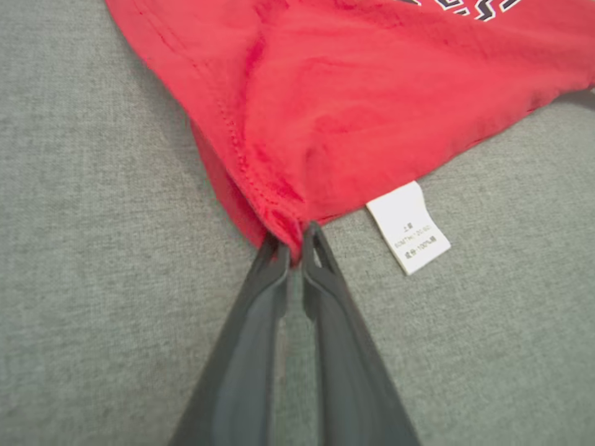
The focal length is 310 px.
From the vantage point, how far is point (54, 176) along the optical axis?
0.092 m

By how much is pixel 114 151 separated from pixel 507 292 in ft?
0.518

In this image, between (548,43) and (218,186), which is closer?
(218,186)

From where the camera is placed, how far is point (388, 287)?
10.8 cm

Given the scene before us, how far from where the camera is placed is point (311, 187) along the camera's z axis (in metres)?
0.115

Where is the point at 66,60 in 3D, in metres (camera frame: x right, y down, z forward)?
(-0.094, -0.067, 0.115)

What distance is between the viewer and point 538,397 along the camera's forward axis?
0.360 feet

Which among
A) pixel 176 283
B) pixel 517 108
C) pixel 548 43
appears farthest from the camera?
pixel 548 43

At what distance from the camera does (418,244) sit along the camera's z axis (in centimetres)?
11.7

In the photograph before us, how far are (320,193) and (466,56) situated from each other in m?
0.156

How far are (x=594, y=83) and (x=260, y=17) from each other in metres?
0.232

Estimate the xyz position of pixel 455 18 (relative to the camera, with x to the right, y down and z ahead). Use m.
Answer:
(0.103, -0.133, 0.191)

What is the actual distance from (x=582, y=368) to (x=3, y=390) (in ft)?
0.635

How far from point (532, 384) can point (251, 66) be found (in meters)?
0.169

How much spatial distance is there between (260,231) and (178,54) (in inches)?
3.31

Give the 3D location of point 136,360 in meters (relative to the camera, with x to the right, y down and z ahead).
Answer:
(-0.043, 0.037, 0.079)

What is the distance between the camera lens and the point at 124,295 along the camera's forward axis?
8.4 cm

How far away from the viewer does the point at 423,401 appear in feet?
0.319

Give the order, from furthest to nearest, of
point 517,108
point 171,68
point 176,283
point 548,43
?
point 548,43 → point 517,108 → point 171,68 → point 176,283

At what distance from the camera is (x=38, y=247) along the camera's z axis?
3.25 inches

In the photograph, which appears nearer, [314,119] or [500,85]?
[314,119]

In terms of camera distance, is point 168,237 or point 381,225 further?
point 381,225

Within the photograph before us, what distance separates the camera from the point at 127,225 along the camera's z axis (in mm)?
92
